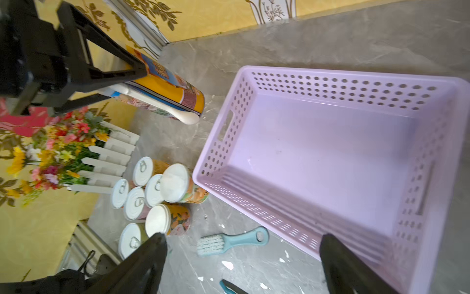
how far forward must the claw go to be level with the lilac basket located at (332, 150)
21.4 cm
Sideways, where's the lilac basket compared to the fingertips?
right 17.2 cm
